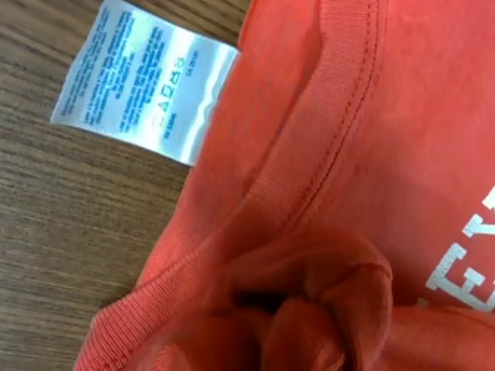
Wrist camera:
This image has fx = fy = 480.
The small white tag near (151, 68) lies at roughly 12.7cm from the camera.
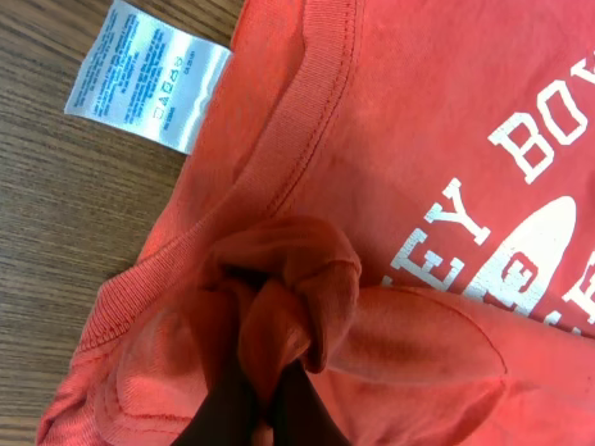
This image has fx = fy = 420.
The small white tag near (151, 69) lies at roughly 12.3cm from the camera.
